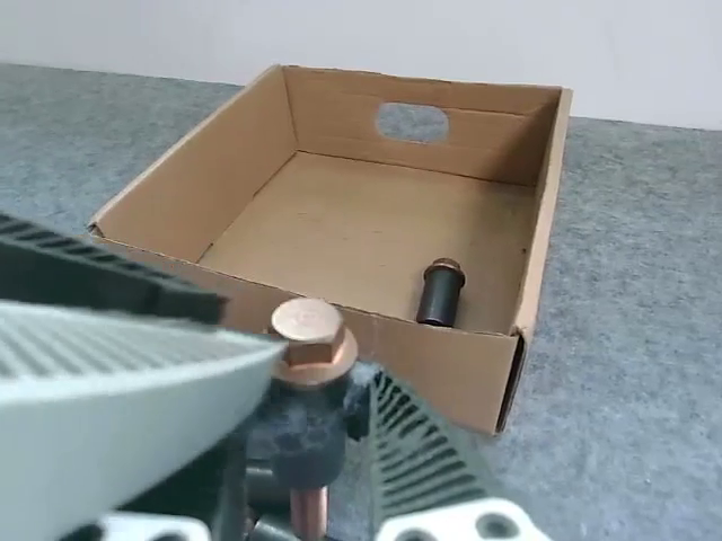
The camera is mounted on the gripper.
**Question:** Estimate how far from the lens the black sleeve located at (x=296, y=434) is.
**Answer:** Approximately 0.102 m.

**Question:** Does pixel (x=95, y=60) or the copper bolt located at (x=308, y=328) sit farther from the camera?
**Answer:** Pixel (x=95, y=60).

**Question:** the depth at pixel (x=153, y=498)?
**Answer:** Approximately 0.076 m.

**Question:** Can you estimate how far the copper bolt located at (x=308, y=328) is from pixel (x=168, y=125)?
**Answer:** Approximately 0.418 m.

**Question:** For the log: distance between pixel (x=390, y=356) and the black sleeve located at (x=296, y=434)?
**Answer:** Approximately 0.089 m.

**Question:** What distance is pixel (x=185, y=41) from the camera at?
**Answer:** Approximately 0.468 m.

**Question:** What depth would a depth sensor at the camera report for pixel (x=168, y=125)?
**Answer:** Approximately 0.453 m.

